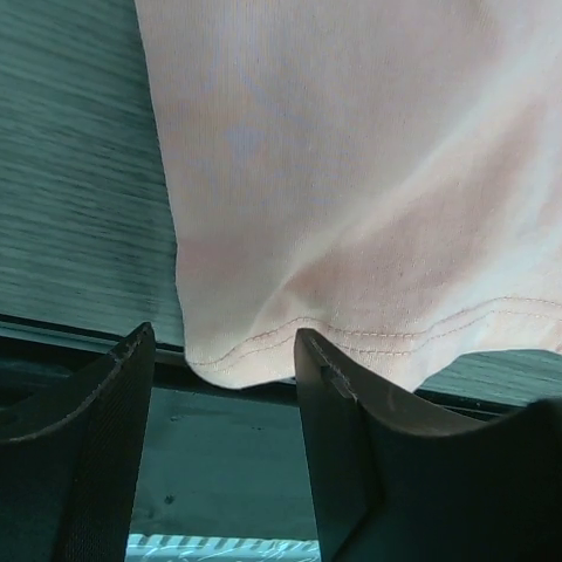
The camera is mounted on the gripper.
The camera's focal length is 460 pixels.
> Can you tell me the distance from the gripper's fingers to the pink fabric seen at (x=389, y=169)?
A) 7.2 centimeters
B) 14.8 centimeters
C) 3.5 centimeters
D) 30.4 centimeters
A
